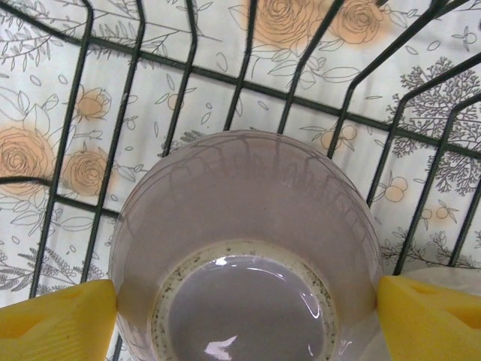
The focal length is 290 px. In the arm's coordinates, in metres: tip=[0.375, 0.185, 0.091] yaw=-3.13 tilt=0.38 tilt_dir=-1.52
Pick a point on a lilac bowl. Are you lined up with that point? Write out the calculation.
Lilac bowl: at (248, 218)
Spot straight below the gripper: (246, 292)
Error right in the picture ≈ 0.001 m
Error up in the picture ≈ 0.025 m
Picture right, in the arm's axes = (cos(yaw), sin(yaw)) = (cos(-3.13), sin(-3.13)) = (-1.000, -0.012)
Picture up, in the arm's axes = (-sin(yaw), cos(yaw)) = (0.012, -1.000)
Move = error right × picture right + error up × picture up = 0.001 × (-1.000, -0.012) + 0.025 × (0.012, -1.000) = (-0.001, -0.025) m
Target = tip + move = (0.375, 0.185) + (-0.001, -0.025) = (0.374, 0.160) m
Length of the move = √((-0.001)² + (-0.025)²) = 0.025 m
Lined up (within 0.02 m)? 0.025 ≥ 0.02, so no
